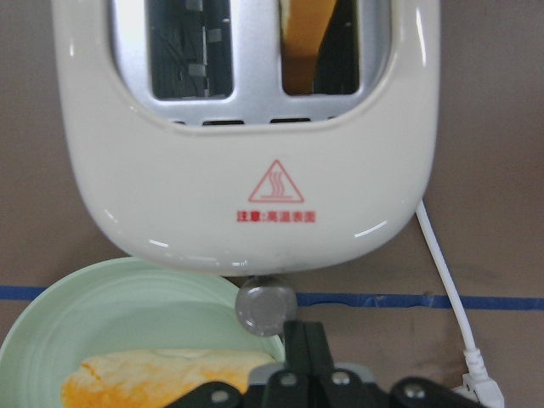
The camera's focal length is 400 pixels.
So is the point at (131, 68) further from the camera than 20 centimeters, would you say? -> no
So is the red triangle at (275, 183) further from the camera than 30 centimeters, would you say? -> no
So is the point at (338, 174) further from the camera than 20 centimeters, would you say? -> no
